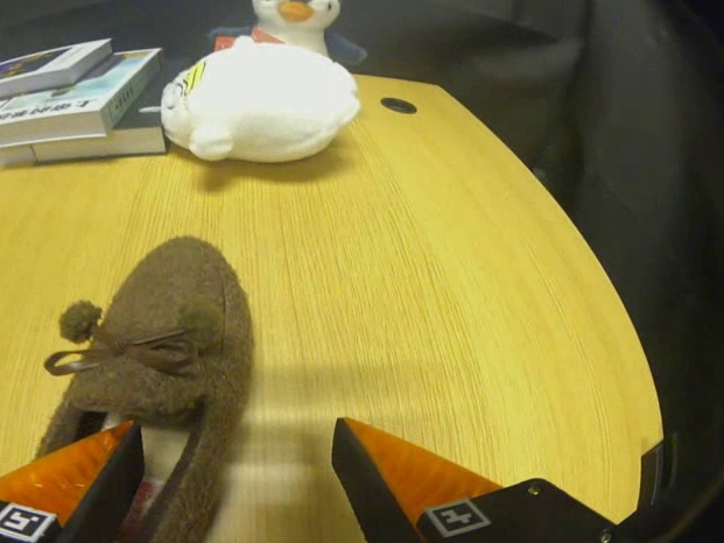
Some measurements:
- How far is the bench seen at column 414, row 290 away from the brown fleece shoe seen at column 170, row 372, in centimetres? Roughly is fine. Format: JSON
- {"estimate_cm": 20}
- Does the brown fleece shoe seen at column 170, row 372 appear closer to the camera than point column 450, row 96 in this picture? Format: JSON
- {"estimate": true}
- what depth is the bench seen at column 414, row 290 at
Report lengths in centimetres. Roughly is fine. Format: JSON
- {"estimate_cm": 29}
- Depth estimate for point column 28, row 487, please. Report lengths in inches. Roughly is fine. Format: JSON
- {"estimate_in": 2}
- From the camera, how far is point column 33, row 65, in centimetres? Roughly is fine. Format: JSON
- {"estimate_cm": 30}
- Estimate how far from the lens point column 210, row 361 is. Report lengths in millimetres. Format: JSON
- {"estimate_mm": 159}
